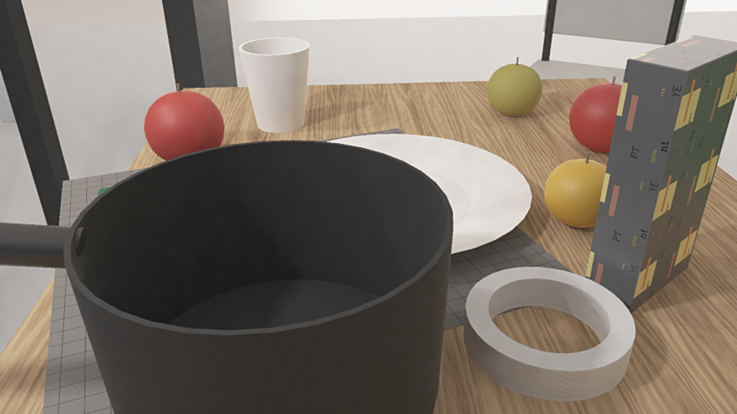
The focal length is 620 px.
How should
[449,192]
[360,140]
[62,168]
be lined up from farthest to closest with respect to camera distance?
[62,168]
[360,140]
[449,192]

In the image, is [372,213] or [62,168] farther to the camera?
[62,168]

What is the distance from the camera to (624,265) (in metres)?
0.42

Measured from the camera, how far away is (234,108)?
81.5 centimetres

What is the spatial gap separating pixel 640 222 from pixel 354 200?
188mm

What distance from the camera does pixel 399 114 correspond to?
789 mm

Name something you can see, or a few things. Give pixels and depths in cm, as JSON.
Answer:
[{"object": "cup", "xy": [277, 81], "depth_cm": 70.1}, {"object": "pot", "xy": [260, 272], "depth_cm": 45.9}, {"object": "box", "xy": [661, 164], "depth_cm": 37.7}]

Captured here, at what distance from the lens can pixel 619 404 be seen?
1.183 ft

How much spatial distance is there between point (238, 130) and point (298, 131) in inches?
2.89

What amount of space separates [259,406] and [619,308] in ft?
0.82

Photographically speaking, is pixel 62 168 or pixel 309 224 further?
pixel 62 168

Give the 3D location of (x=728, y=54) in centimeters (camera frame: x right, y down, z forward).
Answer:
(22.1, -9.4, 37.9)

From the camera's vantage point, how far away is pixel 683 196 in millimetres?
417

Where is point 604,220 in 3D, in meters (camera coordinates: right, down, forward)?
(0.161, 0.009, 0.422)

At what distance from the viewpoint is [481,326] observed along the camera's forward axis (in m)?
0.39

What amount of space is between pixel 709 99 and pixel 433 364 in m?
0.24

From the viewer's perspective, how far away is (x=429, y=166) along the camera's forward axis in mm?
636

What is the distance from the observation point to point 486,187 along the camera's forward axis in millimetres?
585
